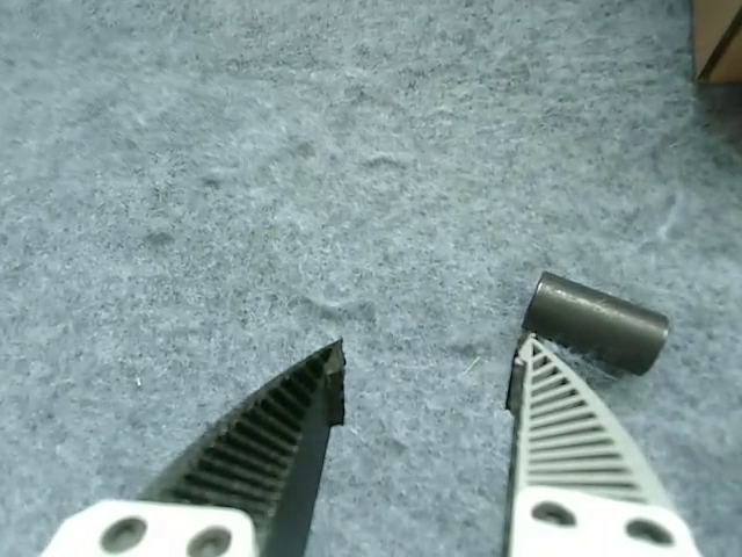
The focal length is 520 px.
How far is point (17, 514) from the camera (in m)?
0.17
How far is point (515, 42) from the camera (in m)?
0.18
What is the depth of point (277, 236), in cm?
18.2
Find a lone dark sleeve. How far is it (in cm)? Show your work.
Position in the image: (594, 324)
Edges: (585, 354), (608, 294)
Apparent size = sqrt((608 - 585)^2 + (354 - 294)^2) = 64 px
True size ≈ 1.7 cm
Distance = focal length * true size / apparent size = 520 * 1.7 / 64 = 13.8 cm
